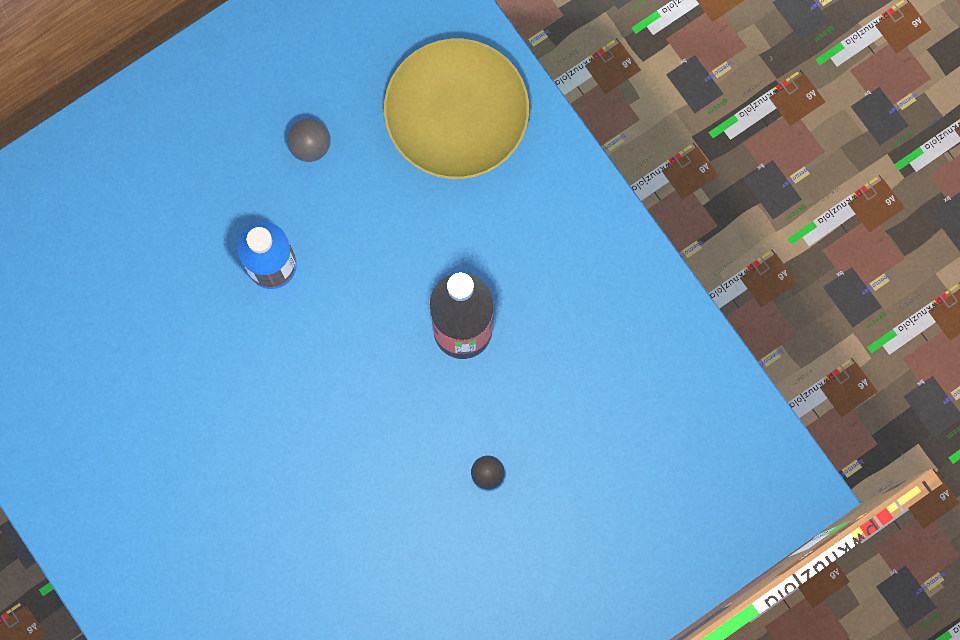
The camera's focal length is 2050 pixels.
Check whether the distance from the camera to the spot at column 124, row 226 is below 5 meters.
Yep.
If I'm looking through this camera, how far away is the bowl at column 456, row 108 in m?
Approx. 2.69 meters.
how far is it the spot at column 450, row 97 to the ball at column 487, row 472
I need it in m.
Approx. 0.50 meters.
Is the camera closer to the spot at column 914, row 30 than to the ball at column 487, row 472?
Nope.
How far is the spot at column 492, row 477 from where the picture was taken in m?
Approx. 2.57 meters.
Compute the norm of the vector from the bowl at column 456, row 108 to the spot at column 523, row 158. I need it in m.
Approx. 0.11 meters.
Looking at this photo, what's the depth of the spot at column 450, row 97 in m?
Approx. 2.69 meters.
